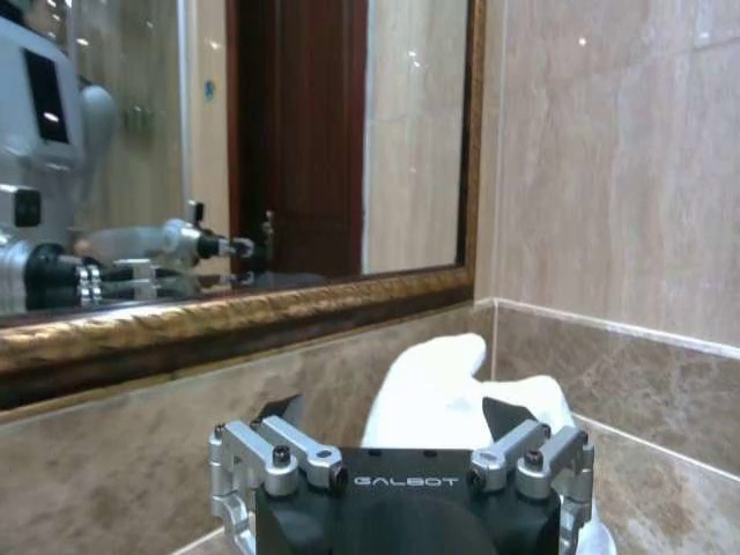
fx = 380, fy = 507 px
| the spot at pixel (281, 138) camera range (centimeters) | 128.6 |
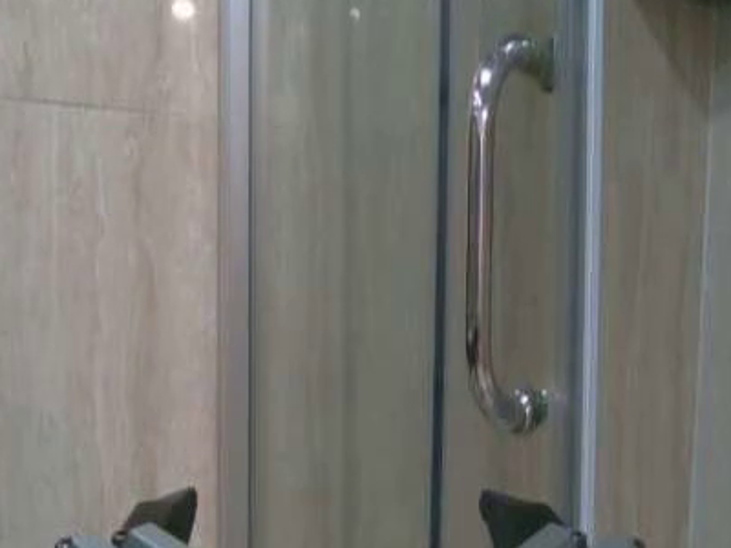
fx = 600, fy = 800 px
| the spot at pixel (518, 172) camera range (centimeters) | 32.2 |
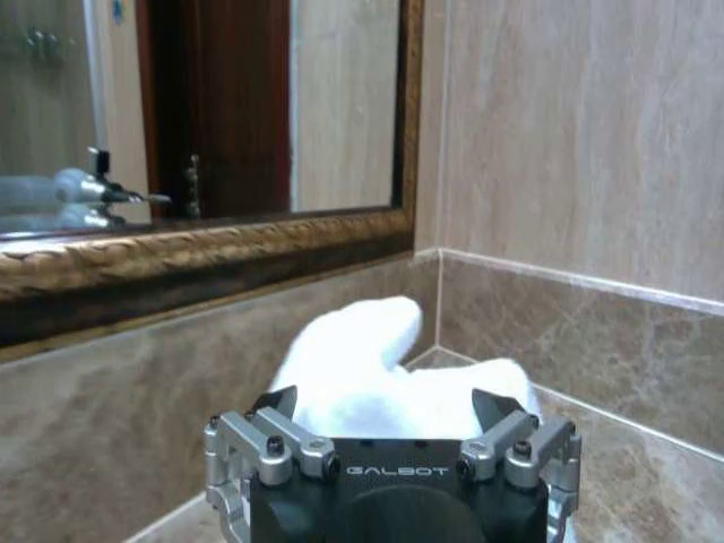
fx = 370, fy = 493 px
| the spot at pixel (236, 51) camera range (centimeters) | 93.7 |
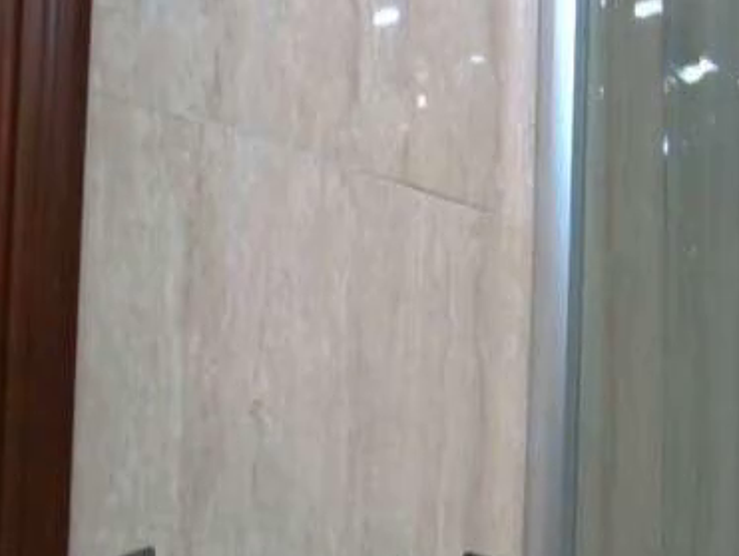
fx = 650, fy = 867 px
| the spot at pixel (190, 182) camera range (centimeters) | 46.0 |
